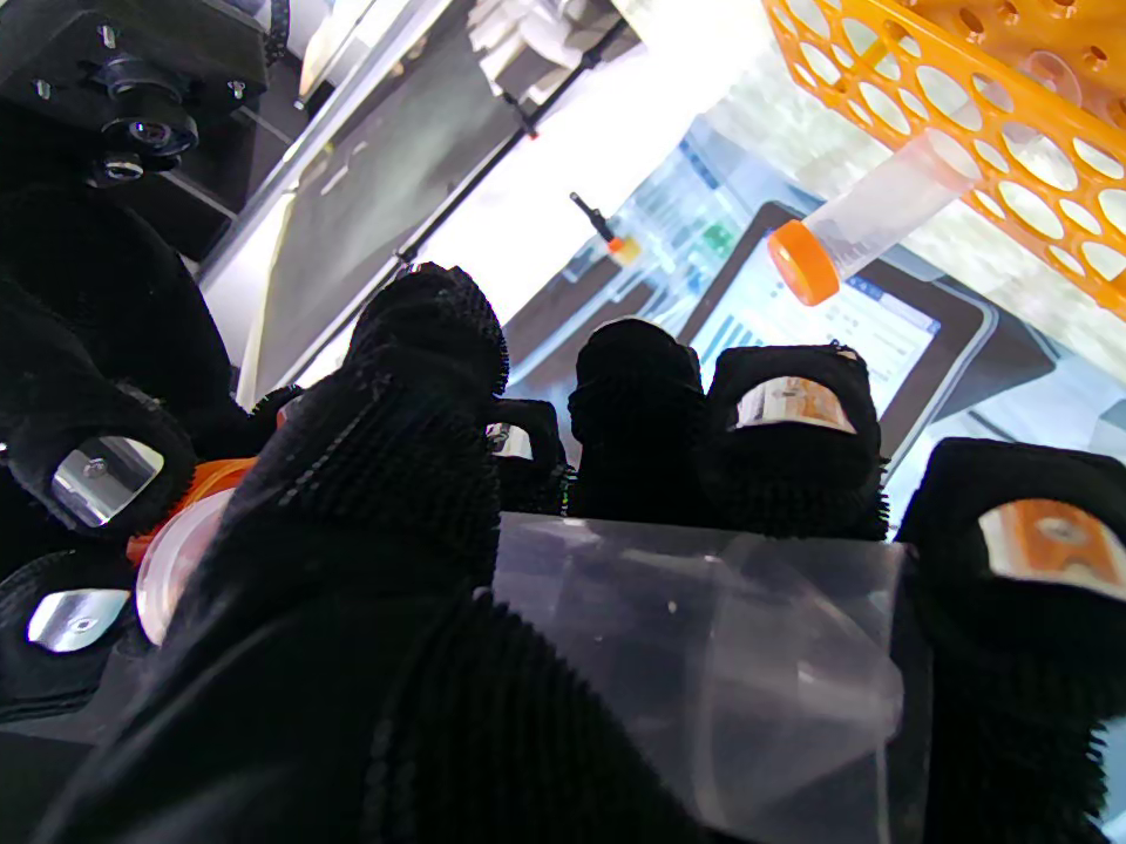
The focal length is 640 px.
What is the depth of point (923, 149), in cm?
24.9
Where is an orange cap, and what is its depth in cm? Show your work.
Position in the image: (805, 265)
Opposite edges: (780, 229), (826, 298)
Span in the image = √((826 − 780)² + (298 − 229)²) = 83 px
Physical span ≈ 3.2 cm
Depth = focal length × physical span / span in the image = 640 × 3.2 / 83 = 24.7 cm
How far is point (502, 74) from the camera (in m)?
1.719
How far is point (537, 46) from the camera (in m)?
1.700
